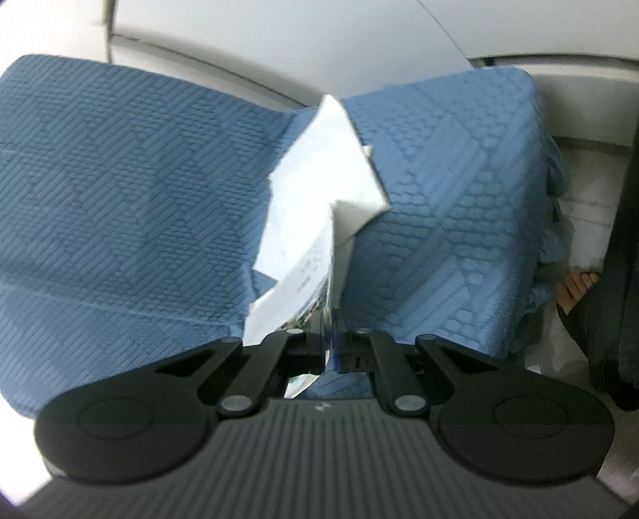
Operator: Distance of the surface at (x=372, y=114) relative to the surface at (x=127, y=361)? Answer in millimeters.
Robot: 527
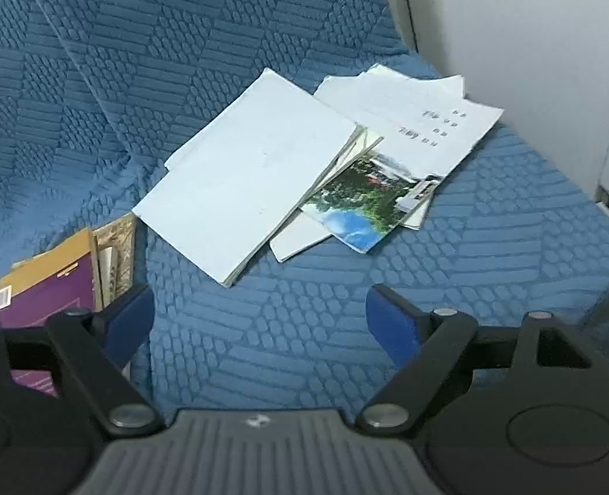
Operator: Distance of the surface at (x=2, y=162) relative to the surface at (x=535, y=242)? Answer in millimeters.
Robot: 610
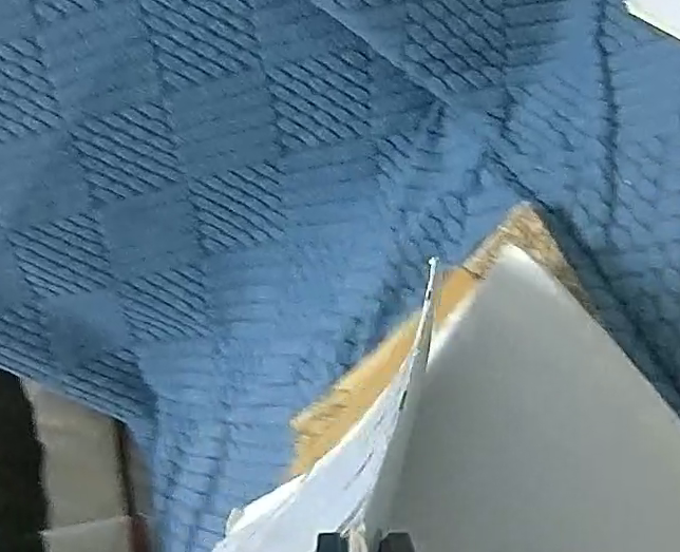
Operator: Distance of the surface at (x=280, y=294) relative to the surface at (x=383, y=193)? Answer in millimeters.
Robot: 97
